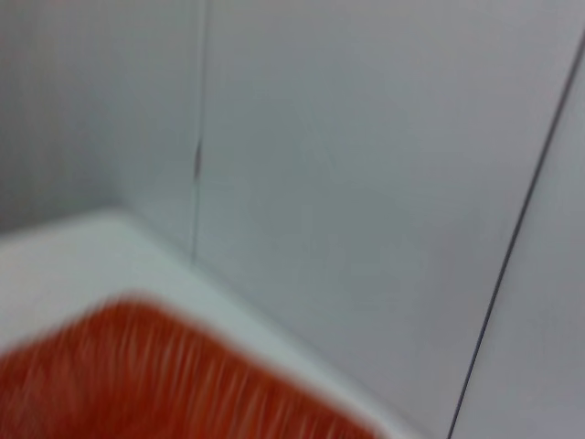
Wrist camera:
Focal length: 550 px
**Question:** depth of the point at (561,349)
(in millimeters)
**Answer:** 425 mm

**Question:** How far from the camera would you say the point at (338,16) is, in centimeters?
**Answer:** 49.4 cm

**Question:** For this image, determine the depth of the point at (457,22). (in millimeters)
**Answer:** 419 mm

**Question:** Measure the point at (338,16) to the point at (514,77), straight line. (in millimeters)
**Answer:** 171 mm

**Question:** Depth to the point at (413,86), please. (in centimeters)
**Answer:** 45.8 cm

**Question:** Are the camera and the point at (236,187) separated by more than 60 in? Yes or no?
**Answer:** no

